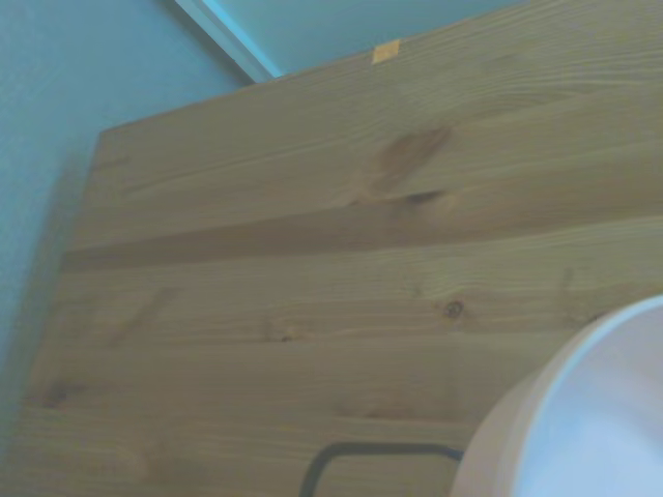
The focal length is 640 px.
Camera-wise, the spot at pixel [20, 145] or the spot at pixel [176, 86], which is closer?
The spot at pixel [20, 145]

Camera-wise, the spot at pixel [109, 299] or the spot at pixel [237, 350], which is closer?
The spot at pixel [237, 350]

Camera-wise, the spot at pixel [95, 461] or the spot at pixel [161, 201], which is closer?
The spot at pixel [95, 461]

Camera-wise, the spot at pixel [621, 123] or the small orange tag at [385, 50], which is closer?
The spot at pixel [621, 123]

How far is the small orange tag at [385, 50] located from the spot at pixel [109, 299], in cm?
29.6 cm

